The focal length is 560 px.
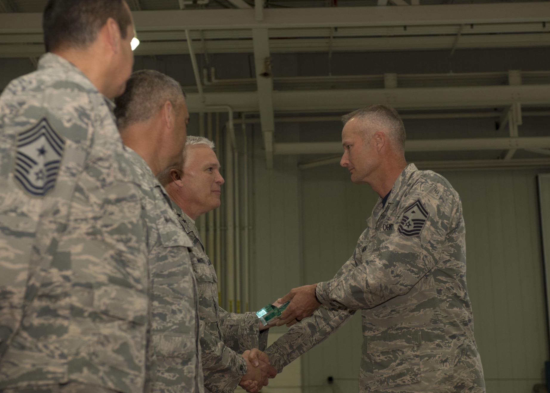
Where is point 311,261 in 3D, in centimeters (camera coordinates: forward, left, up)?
(735, -48, -86)

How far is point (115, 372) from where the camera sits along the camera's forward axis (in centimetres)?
121

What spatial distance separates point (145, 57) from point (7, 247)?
22.0 feet

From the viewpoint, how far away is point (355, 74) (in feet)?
24.2

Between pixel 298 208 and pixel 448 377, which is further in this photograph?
pixel 298 208

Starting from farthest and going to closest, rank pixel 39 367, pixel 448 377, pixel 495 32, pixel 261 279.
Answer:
pixel 261 279
pixel 495 32
pixel 448 377
pixel 39 367

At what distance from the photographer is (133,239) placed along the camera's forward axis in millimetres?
1293

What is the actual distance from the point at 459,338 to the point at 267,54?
12.4 feet

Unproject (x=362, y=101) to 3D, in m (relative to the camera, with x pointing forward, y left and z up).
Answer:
(6.26, -0.98, 1.07)

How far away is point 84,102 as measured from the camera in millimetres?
1264

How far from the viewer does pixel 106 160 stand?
128 centimetres

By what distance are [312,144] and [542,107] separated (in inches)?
126

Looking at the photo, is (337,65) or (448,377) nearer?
(448,377)

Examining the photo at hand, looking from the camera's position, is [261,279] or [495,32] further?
[261,279]

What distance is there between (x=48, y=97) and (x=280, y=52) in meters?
5.74

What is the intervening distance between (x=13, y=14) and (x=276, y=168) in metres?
3.54

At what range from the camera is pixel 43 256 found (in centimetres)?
117

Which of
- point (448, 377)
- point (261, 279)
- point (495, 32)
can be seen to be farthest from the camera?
point (261, 279)

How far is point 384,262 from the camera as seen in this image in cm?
245

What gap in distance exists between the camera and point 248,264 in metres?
7.07

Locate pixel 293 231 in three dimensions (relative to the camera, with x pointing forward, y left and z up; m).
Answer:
(7.23, -0.24, -0.45)

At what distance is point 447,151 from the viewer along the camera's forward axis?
749 centimetres

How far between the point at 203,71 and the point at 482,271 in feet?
14.3
